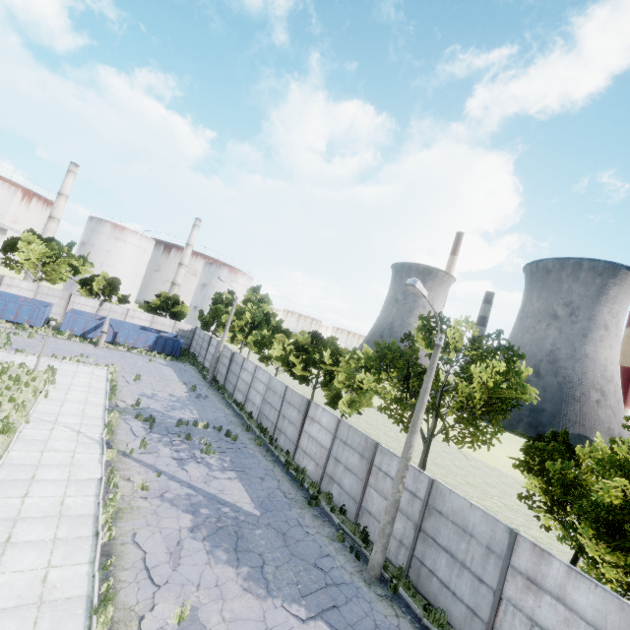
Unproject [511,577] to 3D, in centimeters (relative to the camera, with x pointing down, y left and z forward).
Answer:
(761, -570, 914)

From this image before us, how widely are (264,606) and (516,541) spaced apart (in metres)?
7.47

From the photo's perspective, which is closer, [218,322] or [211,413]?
[211,413]

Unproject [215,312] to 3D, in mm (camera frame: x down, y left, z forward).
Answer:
(-358, 14541, 45844)

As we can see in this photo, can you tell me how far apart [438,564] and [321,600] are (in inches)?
169

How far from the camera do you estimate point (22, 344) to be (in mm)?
24875

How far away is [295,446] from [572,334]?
81.4m

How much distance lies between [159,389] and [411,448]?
20138mm

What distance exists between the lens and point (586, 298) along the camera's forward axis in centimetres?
7356

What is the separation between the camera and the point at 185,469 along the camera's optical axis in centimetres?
1415

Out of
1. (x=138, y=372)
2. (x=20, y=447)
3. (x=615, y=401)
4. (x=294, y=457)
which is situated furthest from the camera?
(x=615, y=401)

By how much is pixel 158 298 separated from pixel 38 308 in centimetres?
1512

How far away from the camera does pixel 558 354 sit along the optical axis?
7269 cm

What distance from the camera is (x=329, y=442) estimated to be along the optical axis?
16797mm

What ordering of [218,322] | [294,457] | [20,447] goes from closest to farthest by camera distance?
1. [20,447]
2. [294,457]
3. [218,322]

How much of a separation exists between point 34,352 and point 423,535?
2836 centimetres

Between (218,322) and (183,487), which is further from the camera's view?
(218,322)

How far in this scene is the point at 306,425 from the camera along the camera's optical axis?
1877cm

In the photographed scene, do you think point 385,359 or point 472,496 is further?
point 472,496

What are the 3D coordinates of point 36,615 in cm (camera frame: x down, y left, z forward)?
(645, 596, 675)

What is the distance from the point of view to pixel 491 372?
15.0 metres

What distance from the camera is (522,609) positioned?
8750mm

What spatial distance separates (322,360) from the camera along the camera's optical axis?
28.3 m
